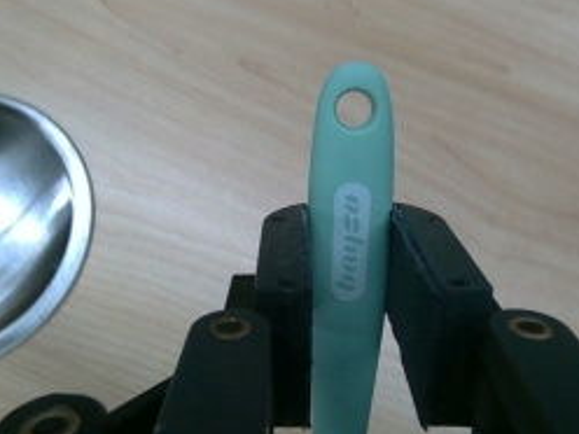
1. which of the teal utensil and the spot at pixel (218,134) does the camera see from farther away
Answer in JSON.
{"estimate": "spot at pixel (218,134)"}
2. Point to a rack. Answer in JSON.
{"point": null}
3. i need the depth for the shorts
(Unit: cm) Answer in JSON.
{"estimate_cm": null}
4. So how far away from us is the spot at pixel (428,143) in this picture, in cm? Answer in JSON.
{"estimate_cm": 27.2}
